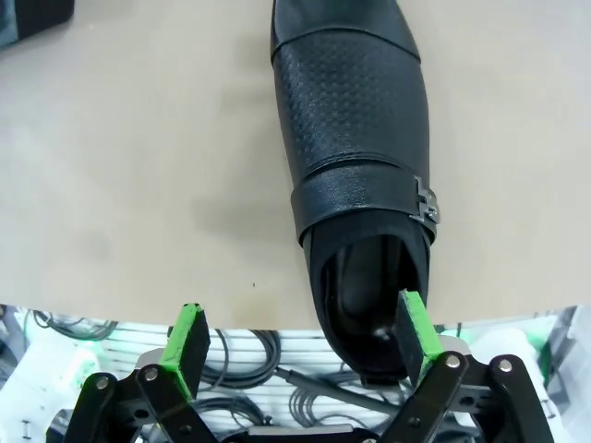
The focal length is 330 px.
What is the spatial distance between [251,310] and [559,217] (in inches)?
11.52

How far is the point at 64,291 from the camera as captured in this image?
300 mm

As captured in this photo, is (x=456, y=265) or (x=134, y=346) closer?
(x=456, y=265)

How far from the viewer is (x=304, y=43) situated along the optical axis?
0.525 feet

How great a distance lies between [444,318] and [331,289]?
0.176m

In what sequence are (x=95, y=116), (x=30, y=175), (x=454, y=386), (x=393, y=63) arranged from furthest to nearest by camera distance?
(x=30, y=175), (x=95, y=116), (x=393, y=63), (x=454, y=386)

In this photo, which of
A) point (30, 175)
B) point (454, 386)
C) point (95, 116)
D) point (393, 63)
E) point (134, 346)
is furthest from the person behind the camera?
point (134, 346)

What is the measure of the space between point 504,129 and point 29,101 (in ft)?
1.279

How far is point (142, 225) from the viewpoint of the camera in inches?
10.18

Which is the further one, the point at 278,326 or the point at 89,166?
the point at 278,326

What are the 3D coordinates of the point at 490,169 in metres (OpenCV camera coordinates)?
(0.147, -0.048, 0.222)

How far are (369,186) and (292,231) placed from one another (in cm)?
11.3

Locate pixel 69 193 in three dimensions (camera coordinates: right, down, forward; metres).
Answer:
(-0.199, -0.034, 0.247)

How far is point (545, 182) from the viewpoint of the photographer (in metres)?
0.222

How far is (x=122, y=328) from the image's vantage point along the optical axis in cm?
51.2

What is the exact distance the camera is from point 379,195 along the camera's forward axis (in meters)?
0.149

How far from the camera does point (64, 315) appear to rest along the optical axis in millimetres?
317

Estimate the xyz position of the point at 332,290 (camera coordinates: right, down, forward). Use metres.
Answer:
(0.019, 0.030, 0.171)

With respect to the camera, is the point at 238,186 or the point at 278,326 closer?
the point at 238,186

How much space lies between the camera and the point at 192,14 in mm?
184

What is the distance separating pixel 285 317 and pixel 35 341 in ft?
1.816

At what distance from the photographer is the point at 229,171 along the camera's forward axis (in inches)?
9.25

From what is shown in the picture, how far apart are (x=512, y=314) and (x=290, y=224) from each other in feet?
0.798
